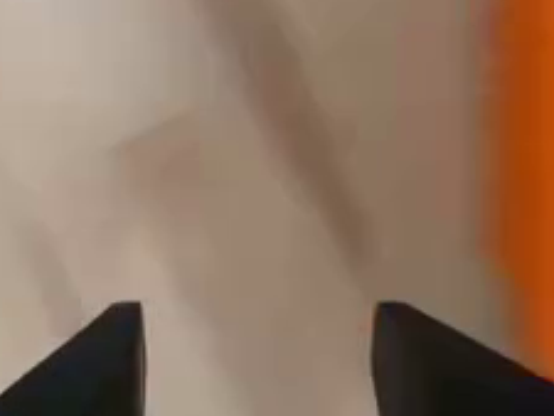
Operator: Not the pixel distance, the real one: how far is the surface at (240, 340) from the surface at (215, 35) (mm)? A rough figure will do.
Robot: 140 mm
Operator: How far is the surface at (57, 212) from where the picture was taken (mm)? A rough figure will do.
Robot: 358 mm
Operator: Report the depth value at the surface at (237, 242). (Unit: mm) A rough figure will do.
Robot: 371 mm
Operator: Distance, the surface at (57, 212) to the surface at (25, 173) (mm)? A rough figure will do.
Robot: 23 mm
